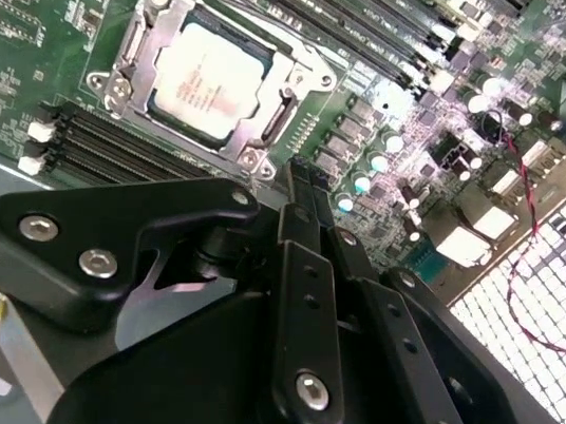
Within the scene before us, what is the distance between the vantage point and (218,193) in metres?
0.108

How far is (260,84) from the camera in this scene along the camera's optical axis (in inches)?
7.56

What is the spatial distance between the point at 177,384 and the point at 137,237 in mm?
31

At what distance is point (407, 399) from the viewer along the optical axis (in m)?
0.069

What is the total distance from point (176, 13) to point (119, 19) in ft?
0.093

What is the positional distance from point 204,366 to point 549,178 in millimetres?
202

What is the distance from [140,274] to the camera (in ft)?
0.301

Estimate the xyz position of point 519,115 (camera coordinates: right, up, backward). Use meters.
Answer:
(0.111, 0.045, -0.199)

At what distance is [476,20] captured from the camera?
184mm

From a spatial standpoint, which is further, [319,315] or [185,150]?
[185,150]

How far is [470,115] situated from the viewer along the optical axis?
0.681 ft

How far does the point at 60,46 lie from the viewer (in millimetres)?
188

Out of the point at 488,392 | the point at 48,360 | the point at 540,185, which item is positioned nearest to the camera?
the point at 48,360

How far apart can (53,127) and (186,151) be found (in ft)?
0.209

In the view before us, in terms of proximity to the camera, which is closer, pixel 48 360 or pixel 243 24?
pixel 48 360

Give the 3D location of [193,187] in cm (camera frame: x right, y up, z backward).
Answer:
(-2.3, 0.6, -10.5)

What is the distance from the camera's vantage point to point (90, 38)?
7.33 inches

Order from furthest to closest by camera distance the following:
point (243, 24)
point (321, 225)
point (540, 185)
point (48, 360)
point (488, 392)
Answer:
point (540, 185) → point (243, 24) → point (321, 225) → point (488, 392) → point (48, 360)

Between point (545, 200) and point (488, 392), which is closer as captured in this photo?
point (488, 392)

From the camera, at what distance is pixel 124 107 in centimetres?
20.1

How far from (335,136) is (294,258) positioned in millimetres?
126

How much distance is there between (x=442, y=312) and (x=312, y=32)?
0.436 ft

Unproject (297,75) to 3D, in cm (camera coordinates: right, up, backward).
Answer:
(0.6, 6.2, -19.1)
